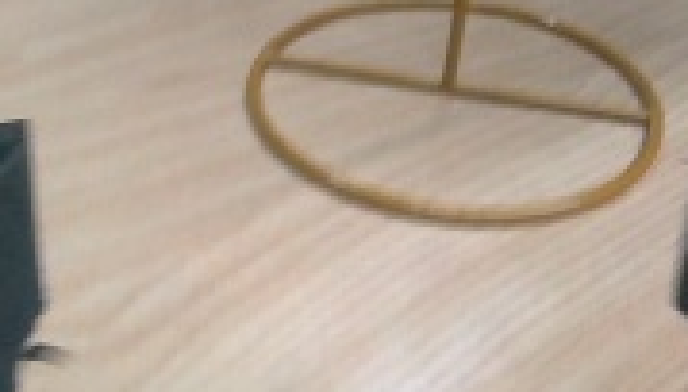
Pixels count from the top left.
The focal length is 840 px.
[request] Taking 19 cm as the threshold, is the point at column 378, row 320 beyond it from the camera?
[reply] yes
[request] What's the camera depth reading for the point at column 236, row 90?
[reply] around 33.2 cm
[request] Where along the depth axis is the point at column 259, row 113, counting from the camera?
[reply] around 31.2 cm
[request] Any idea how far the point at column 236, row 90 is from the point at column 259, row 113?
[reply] around 2.6 cm
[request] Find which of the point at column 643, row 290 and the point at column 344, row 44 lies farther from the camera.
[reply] the point at column 344, row 44
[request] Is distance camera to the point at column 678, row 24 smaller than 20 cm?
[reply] no
